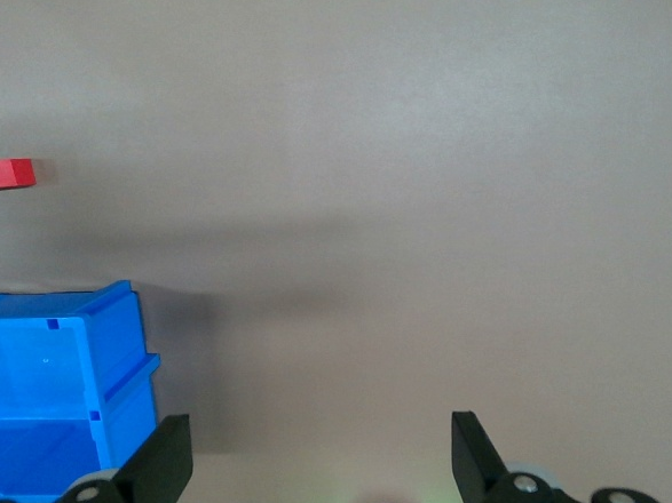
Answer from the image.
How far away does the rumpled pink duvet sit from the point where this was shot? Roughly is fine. No rumpled pink duvet in view, so I can't say.
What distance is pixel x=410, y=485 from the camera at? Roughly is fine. Approximately 68 cm.
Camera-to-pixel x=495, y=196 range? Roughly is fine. Roughly 57 cm from the viewpoint.
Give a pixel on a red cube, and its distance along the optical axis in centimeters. x=9, y=173, 58 cm
